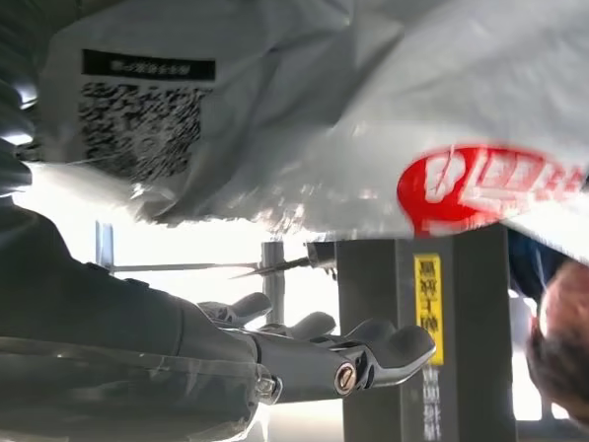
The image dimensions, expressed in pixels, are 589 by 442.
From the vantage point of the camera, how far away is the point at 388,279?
0.37 meters

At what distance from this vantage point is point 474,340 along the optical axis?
35.2 cm

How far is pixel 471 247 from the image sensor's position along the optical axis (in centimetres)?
35.5

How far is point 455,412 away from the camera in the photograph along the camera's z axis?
0.35m

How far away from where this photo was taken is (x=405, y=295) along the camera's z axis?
366 mm

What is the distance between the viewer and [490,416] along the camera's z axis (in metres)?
0.35

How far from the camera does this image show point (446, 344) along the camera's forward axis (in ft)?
1.17

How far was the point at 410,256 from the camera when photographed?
36.6 centimetres

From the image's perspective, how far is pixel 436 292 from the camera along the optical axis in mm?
361

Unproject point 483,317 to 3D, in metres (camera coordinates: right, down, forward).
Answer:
(0.161, 0.082, 0.351)
